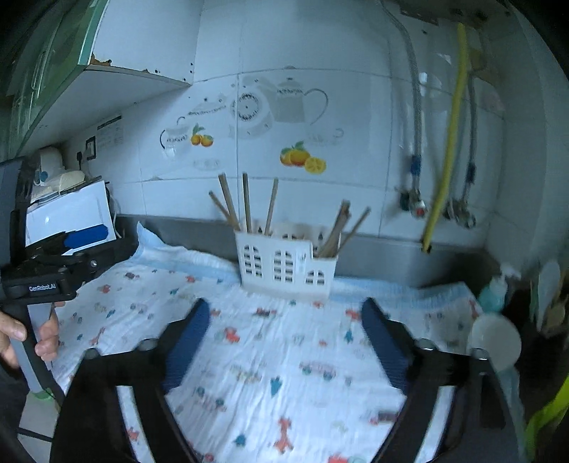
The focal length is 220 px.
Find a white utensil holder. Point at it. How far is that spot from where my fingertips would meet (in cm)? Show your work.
Where the fingertips would meet: pixel (285, 302), depth ≈ 12.9 cm
White utensil holder: pixel (279, 264), depth ≈ 40.3 cm
Ahead = object depth - fingertip depth = 40.3 - 12.9 = 27.4 cm
Right of the fingertips ≈ -0.9 cm
Down from the fingertips ≈ 0.4 cm
Distance = √(ahead² + right² + down²) = √(27.4² + (-0.9)² + 0.4²) = 27.4 cm
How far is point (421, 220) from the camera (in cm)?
42.7
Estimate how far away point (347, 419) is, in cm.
20.7
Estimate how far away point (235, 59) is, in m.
0.36
